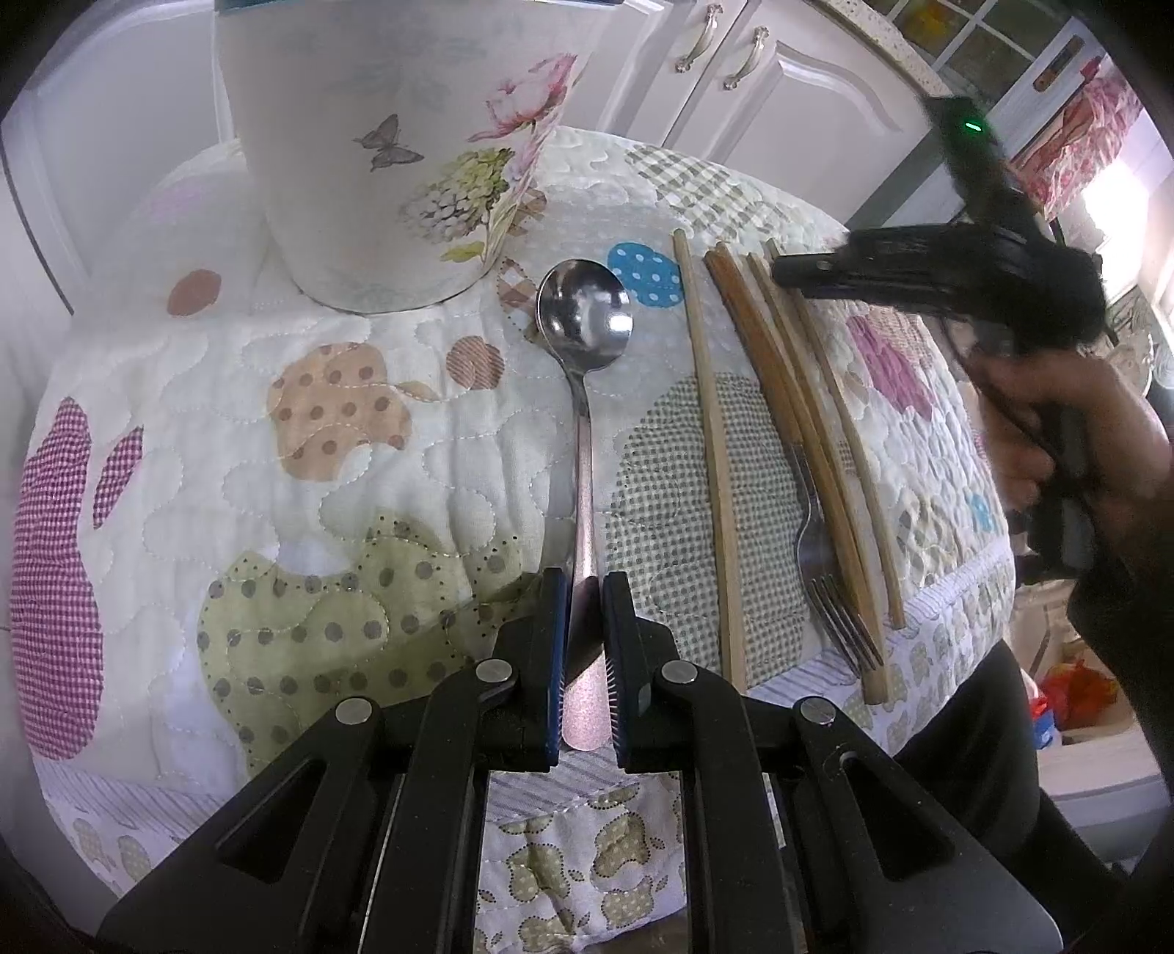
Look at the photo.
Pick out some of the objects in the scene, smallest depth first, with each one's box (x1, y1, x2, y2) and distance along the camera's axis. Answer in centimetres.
- wooden chopstick: [673, 229, 747, 693], 13.3 cm
- metal spoon: [536, 259, 632, 751], 15.4 cm
- metal fork: [784, 444, 884, 677], 15.7 cm
- wooden chopstick: [750, 239, 906, 630], 17.7 cm
- wooden chopstick: [704, 243, 889, 704], 18.3 cm

